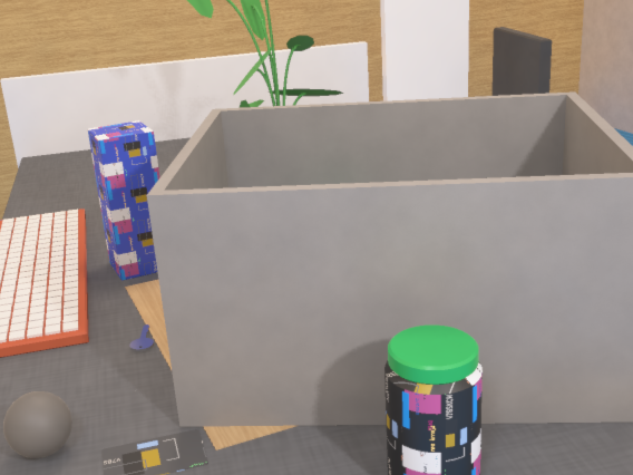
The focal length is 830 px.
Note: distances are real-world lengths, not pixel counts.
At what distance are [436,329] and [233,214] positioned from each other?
184mm

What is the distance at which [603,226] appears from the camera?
65.2cm

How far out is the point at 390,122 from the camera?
3.036 feet

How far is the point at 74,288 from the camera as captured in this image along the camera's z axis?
1006mm

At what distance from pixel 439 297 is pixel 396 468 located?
0.469ft

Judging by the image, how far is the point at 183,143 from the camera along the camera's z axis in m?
1.681

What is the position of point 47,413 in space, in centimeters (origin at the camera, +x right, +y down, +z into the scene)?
(-22.6, 14.7, 69.5)

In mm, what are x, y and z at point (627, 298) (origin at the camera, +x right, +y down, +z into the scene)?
(250, 49, 674)

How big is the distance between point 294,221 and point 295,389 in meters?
0.157

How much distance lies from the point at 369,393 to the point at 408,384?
131 mm

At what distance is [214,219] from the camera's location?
2.198 ft

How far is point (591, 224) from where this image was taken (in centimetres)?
65.2

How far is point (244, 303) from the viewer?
0.697 meters

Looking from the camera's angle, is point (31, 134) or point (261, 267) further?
point (31, 134)

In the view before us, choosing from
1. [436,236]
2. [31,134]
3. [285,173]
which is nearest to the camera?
[436,236]

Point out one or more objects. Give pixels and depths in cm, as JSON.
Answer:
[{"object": "keyboard", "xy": [32, 288], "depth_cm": 101.3}, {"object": "key", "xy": [142, 341], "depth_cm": 89.5}, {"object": "card", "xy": [153, 457], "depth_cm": 70.7}, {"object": "box", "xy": [126, 194], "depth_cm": 102.7}]

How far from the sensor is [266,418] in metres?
0.738

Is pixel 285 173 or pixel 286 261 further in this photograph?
pixel 285 173
